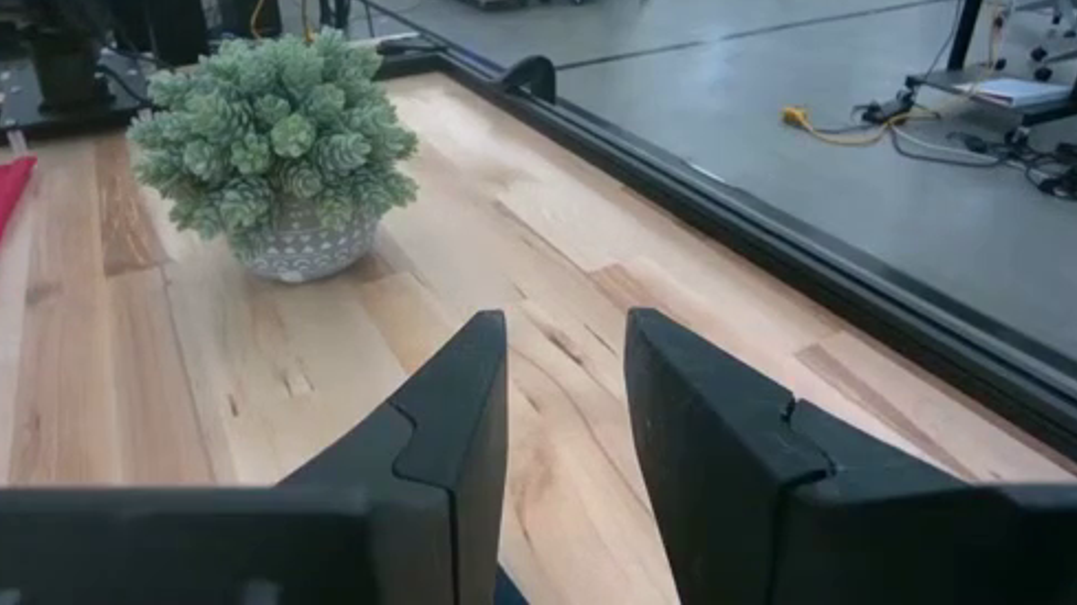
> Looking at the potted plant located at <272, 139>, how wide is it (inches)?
5.0in
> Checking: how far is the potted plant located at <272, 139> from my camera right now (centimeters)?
35.3cm
